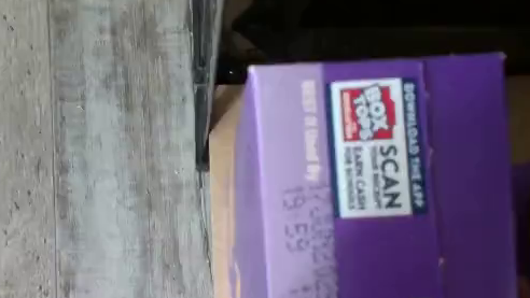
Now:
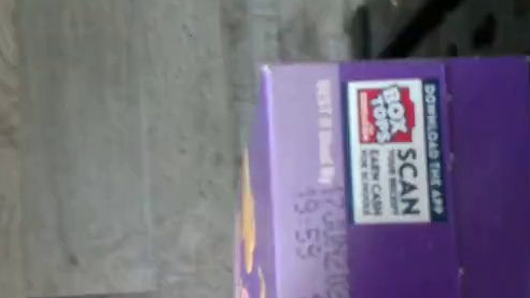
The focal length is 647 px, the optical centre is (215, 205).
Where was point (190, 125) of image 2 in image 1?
[5, 127]
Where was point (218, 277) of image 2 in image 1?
out of view
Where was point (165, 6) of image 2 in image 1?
out of view
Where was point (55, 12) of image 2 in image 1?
out of view
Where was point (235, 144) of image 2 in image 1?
[58, 150]
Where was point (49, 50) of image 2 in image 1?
out of view
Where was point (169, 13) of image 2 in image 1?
out of view
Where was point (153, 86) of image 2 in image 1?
out of view
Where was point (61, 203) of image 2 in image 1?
out of view
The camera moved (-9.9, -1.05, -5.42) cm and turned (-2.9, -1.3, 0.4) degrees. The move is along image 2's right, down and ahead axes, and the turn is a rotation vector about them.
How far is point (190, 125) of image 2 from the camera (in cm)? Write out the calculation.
Match in image 1: (5, 127)
Lens distortion: small
Corrected for the turn = (5, 127) rotated by (2.9, 1.3, -0.4) degrees = (19, 96)
Parallax in x = 19 - 190 = -171 px
Pixels from centre = 19 - 215 = -196 px
Depth = (focal length × move right - pixels from centre × move ahead) / parallax = (647 × (-9.9) - (-196) × (-5.42)) / (-171) = (-6405.3 - 1062.32) / (-171) = -7467.62 / (-171) = 43.7 cm
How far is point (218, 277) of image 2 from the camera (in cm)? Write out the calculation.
Match in image 1: out of view, so can't triangulate
Estimated depth ≈ 43.5 cm
